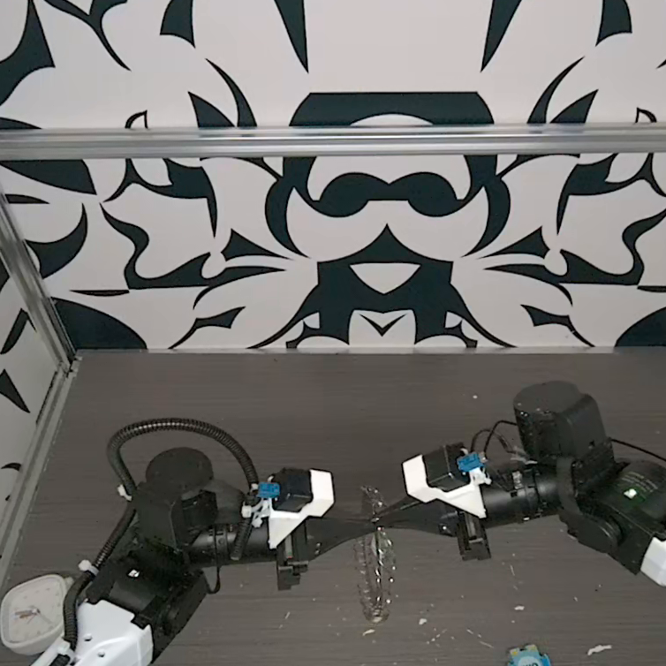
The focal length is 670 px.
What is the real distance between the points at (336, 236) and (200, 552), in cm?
64.0
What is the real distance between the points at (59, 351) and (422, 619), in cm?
81.8
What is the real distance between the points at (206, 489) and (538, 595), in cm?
55.9
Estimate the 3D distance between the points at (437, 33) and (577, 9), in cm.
17.3
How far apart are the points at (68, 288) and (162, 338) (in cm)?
18.1
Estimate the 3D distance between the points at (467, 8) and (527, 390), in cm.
53.8
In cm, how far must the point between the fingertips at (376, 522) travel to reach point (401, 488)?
10.5
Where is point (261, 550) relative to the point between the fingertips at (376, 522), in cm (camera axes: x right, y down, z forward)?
-10.9, 2.2, -2.8
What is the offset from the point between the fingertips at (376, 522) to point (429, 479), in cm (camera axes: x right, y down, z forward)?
4.0, -5.2, -10.6
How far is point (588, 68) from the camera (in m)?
0.886
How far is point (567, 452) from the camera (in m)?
0.569
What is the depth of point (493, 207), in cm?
105.2
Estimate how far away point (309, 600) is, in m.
0.932
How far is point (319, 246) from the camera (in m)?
1.103
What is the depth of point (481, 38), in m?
0.859
